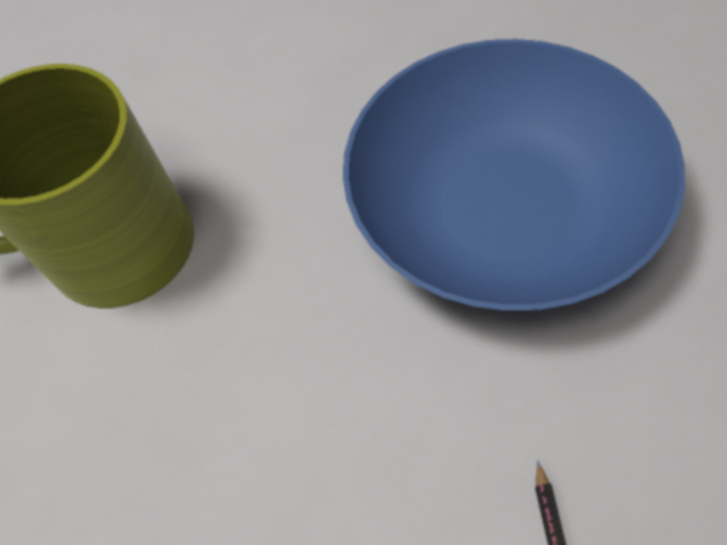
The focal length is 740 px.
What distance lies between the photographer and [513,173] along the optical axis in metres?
0.417

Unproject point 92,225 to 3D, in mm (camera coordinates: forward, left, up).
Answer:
(350, 122, 21)

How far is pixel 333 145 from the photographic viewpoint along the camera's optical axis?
0.448 meters

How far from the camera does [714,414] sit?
0.338m

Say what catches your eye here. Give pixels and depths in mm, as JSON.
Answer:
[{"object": "bowl", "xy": [513, 175], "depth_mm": 417}, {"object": "mug", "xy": [80, 223], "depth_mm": 346}]

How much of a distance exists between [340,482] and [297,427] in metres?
0.035

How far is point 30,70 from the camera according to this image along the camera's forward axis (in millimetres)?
368

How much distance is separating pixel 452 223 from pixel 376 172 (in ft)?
0.165

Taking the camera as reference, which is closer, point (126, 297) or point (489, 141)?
point (126, 297)

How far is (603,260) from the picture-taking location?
0.367 m

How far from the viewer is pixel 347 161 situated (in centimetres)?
38.6

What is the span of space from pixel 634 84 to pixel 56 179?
0.317 meters

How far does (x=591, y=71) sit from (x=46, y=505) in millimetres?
356

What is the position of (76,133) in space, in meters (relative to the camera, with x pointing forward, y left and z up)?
(0.405, 0.149, 0.072)

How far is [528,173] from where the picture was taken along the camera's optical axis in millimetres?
416

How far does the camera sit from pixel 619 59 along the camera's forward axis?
457 mm
